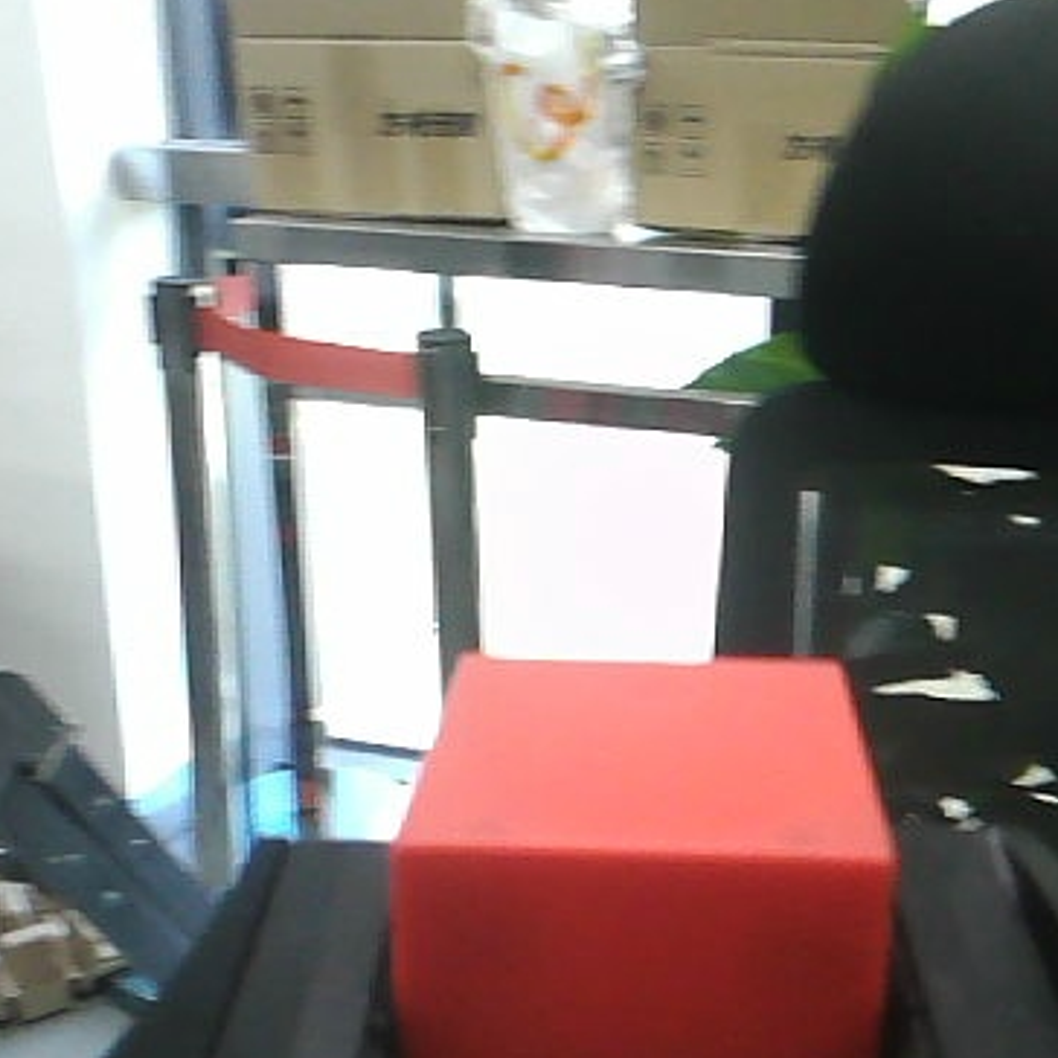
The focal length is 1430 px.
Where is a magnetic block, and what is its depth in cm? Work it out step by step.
Position in the image: (643, 853)
Edges: (392, 957), (887, 961)
Span in pixels = √((887 - 392)² + (961 - 957)²) = 495 px
Actual span ≈ 3.1 cm
Distance from the camera = focal length · actual span / span in pixels = 1430 · 3.1 / 495 = 9.0 cm
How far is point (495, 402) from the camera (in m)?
1.30
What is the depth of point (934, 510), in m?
0.66
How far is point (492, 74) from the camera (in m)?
1.24
